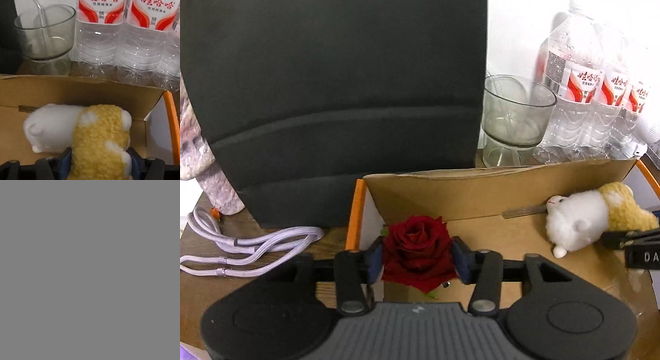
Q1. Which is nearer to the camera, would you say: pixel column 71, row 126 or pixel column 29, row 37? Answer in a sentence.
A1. The nearer one is pixel column 71, row 126.

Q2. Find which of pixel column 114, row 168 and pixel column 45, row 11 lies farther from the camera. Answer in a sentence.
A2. Pixel column 45, row 11 is farther.

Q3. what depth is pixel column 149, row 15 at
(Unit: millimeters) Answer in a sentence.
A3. It's roughly 163 mm from the lens.

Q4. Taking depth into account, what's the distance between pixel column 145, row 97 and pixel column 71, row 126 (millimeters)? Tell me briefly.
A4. 85 mm

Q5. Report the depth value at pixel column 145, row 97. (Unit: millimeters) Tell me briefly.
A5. Looks like 173 mm.

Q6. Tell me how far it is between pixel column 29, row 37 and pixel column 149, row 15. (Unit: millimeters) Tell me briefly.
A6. approx 141 mm

